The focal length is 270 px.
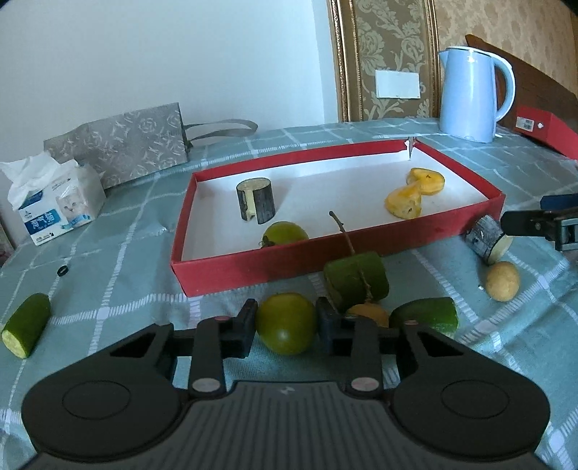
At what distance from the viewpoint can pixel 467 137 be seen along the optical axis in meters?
0.499

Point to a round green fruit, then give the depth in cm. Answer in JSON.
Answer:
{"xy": [285, 323], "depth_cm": 12.7}

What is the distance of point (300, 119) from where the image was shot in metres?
0.773

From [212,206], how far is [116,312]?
16.3cm

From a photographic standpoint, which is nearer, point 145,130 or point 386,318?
point 386,318

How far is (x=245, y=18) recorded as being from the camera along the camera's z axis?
22.19 inches

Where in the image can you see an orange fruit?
[368,314]

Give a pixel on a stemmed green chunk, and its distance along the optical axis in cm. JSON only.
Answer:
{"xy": [355, 281], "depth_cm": 15.5}

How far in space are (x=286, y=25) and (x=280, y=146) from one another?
47.6 cm

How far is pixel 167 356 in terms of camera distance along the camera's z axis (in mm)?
79

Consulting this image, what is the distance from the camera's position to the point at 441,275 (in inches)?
7.28

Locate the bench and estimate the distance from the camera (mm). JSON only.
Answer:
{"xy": [126, 289], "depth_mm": 205}

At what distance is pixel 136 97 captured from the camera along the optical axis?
0.597 meters

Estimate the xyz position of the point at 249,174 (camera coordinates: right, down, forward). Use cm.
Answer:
(-4.8, -8.6, 33.9)

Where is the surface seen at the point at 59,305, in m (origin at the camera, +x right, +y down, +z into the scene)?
(-0.223, 0.063, 0.190)

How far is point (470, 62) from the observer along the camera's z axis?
412 millimetres

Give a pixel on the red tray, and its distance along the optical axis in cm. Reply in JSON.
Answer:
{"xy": [253, 269], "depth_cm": 19.0}

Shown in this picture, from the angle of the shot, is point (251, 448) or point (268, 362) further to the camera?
point (268, 362)

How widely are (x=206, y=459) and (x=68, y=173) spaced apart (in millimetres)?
422

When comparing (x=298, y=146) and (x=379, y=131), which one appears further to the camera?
(x=379, y=131)

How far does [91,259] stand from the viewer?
24.8 cm

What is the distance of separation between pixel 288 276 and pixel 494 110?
66.9cm
